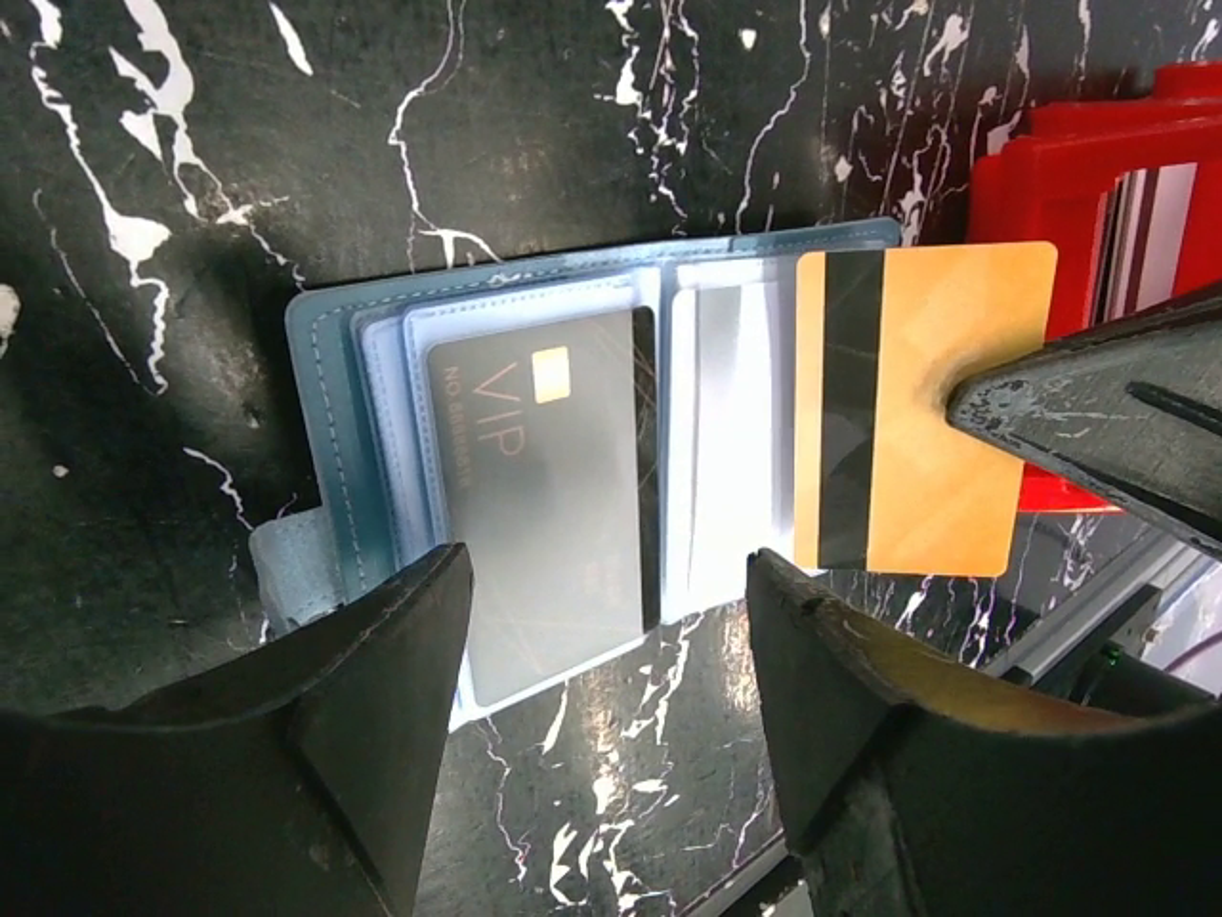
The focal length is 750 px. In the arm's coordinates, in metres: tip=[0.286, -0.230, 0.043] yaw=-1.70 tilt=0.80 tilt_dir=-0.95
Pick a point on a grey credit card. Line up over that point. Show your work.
Grey credit card: pixel (545, 411)
Spot straight below the gripper: (544, 523)
Error right in the picture ≈ 0.001 m
Error up in the picture ≈ 0.025 m
Picture right, in the arm's axes = (cos(yaw), sin(yaw)) = (cos(-1.70), sin(-1.70)) = (-0.129, -0.992)
Picture up, in the arm's axes = (-sin(yaw), cos(yaw)) = (0.992, -0.129)
Move = error right × picture right + error up × picture up = 0.001 × (-0.129, -0.992) + 0.025 × (0.992, -0.129) = (0.025, -0.004) m
New position = tip + move = (0.286, -0.230) + (0.025, -0.004) = (0.311, -0.234) m
Length of the move = √(0.025² + (-0.004)²) = 0.025 m
Lined up already (within 0.02 m)? 0.025 ≥ 0.02, so no
